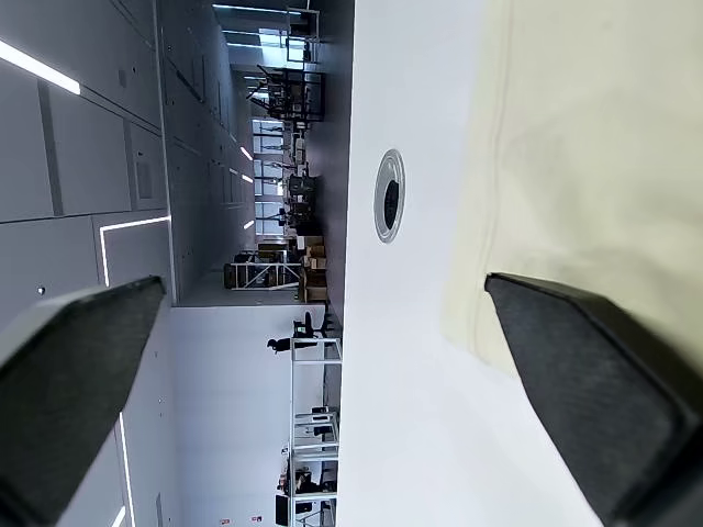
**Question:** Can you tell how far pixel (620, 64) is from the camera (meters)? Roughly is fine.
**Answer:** In camera coordinates, pixel (620, 64) has a depth of 0.06 meters.

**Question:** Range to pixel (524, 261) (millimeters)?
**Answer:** From where the picture was taken, pixel (524, 261) is about 99 millimeters away.

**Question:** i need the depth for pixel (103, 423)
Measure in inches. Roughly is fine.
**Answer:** The z-distance from the camera to pixel (103, 423) is 3 inches.

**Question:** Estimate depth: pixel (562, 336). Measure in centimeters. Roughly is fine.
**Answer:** The camera is separated from pixel (562, 336) by 6 centimeters.

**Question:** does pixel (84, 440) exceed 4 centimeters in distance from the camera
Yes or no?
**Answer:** Yes.

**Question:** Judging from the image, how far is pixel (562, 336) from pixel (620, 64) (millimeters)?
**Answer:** The distance from pixel (562, 336) to pixel (620, 64) is 54 millimeters.

